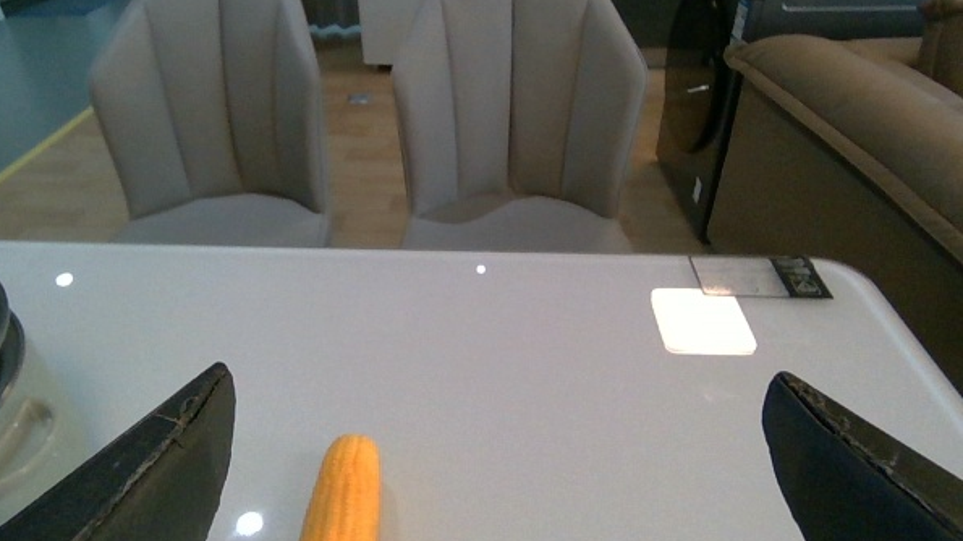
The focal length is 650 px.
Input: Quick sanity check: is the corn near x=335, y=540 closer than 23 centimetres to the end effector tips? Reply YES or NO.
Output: NO
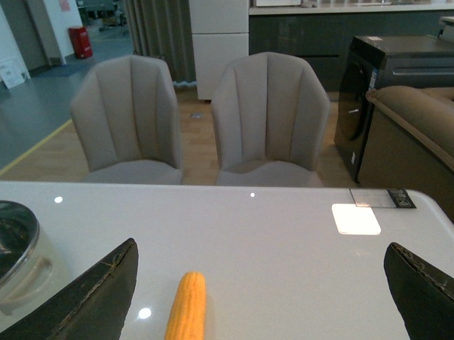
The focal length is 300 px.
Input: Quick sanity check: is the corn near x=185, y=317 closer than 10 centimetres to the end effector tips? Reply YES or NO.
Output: NO
